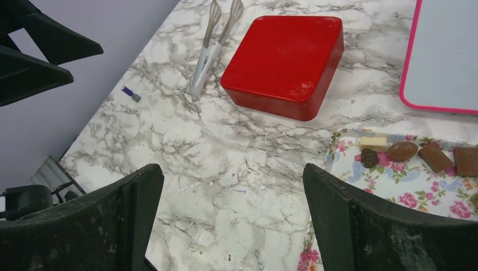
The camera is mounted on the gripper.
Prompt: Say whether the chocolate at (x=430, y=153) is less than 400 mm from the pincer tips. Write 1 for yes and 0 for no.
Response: 1

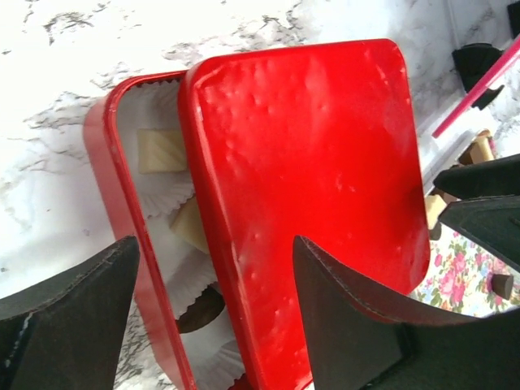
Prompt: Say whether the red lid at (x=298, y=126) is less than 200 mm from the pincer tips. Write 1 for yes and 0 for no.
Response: 1

